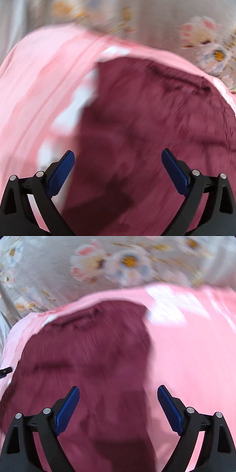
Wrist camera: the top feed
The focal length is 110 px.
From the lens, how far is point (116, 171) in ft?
0.467

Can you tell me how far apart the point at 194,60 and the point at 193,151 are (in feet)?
1.592

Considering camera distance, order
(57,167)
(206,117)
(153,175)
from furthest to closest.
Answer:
(206,117) > (153,175) > (57,167)

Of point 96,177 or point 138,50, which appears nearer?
point 96,177

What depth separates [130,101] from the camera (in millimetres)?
223

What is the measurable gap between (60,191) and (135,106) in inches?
7.85

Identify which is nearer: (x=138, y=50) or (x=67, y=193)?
(x=67, y=193)

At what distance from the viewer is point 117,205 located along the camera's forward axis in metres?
0.112

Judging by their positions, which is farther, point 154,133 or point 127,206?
point 154,133

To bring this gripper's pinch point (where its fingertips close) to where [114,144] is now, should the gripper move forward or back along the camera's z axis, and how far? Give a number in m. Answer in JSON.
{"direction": "forward", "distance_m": 0.038}

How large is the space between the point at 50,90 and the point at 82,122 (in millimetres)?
137

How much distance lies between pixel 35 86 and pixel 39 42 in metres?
0.202

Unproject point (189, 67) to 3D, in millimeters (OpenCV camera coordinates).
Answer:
(323, -228, 389)

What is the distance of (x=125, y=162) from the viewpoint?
0.152m

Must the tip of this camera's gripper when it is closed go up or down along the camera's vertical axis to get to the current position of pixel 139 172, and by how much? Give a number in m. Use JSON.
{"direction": "down", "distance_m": 0.043}

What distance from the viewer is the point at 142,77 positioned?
0.902 ft

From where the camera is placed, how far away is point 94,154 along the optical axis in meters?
0.154

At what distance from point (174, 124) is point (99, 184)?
6.87 inches

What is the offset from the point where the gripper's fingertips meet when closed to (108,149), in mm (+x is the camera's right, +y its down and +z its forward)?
(-13, 13, 31)

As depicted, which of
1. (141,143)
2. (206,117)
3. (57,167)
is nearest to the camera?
(57,167)

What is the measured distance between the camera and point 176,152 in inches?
6.58

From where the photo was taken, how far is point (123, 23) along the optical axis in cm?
32.9

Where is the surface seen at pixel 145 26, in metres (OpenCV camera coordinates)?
(0.110, -0.359, 0.323)

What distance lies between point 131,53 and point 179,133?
0.339 meters

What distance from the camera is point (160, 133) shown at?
0.190 metres

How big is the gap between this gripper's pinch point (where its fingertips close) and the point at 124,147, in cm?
3.9

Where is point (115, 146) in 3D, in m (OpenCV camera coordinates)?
(-0.004, 0.043, 0.166)
